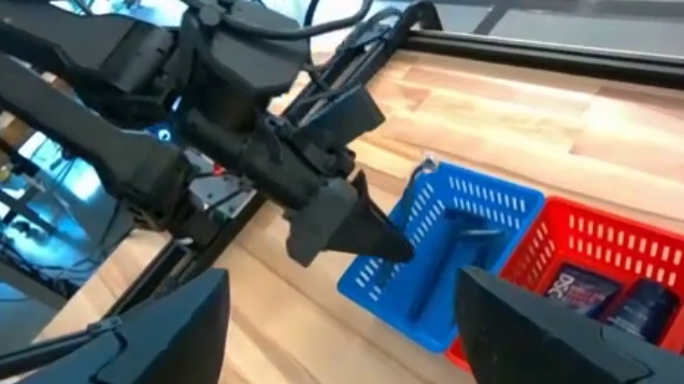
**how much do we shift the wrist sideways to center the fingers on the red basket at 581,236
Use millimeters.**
204 mm right to line up with the red basket at 581,236.

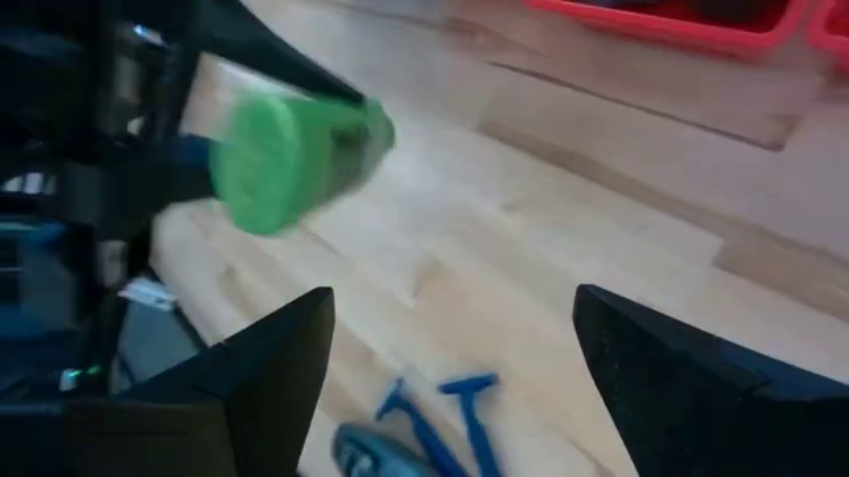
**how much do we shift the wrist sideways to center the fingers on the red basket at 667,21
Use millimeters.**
89 mm right to line up with the red basket at 667,21.

